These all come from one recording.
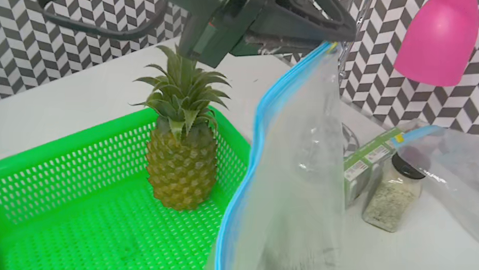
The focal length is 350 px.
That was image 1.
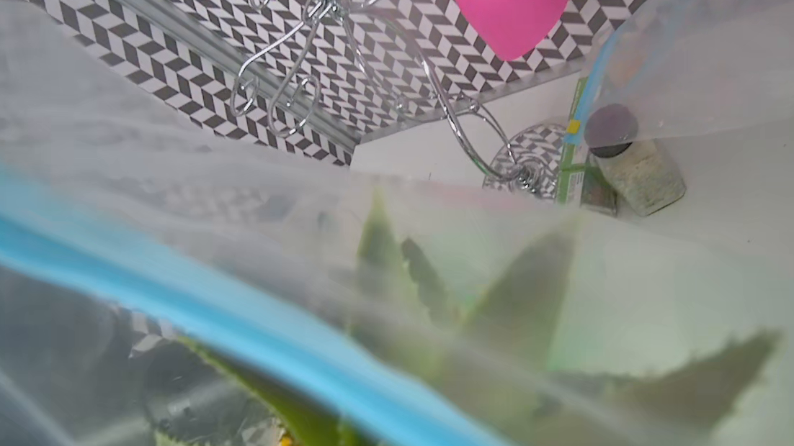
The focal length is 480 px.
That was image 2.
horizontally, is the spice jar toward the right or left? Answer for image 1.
Right.
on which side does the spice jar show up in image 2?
Right.
